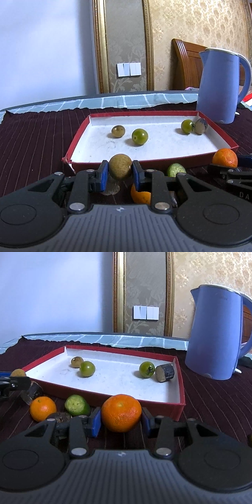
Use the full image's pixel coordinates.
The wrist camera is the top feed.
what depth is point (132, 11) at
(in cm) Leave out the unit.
76
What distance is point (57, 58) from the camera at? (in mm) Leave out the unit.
796
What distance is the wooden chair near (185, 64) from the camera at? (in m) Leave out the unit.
1.01
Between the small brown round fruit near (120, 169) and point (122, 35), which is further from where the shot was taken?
point (122, 35)
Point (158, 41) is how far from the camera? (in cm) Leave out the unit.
97
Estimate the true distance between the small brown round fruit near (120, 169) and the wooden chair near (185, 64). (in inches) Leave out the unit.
45
